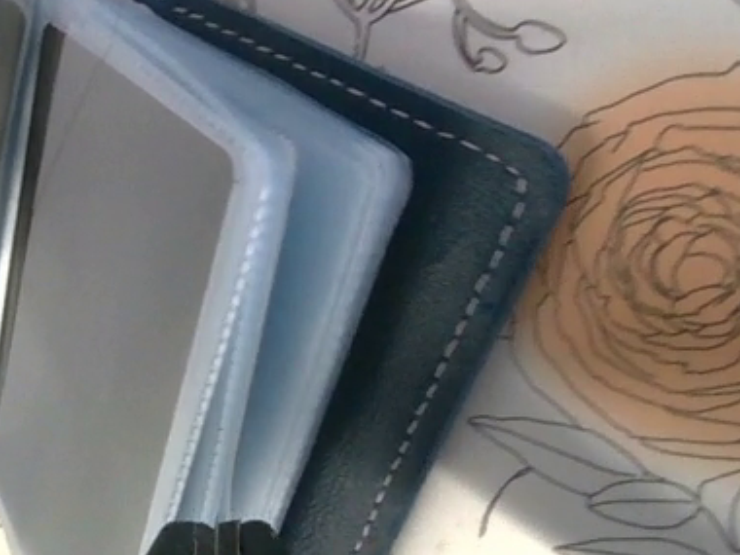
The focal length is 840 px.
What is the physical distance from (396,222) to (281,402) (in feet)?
0.084

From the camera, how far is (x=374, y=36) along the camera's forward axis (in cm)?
10.1

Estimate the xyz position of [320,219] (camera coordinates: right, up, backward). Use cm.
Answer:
(-0.6, 0.6, -9.3)

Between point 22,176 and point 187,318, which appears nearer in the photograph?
point 187,318

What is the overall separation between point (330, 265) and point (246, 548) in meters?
0.031

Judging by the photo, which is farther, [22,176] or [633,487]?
[22,176]

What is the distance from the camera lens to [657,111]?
3.44 inches

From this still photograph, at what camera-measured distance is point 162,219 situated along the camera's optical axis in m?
0.103

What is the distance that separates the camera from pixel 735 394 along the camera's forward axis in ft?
0.295

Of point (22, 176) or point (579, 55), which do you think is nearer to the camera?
point (579, 55)

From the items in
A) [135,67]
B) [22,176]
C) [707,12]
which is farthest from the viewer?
[22,176]

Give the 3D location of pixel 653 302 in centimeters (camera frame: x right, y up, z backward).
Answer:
(2.8, -0.3, -9.2)

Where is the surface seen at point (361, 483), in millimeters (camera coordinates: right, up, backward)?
(-2, -26, -109)

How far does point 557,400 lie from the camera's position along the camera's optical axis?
3.90 inches

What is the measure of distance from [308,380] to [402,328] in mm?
13

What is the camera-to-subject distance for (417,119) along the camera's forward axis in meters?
0.096

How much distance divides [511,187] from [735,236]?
2.1 cm

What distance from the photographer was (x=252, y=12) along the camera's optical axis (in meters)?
0.109

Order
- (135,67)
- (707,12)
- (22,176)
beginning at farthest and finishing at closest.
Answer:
1. (22,176)
2. (135,67)
3. (707,12)

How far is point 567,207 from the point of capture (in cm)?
9.4

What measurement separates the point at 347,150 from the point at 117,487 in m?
0.061

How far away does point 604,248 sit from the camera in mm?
93
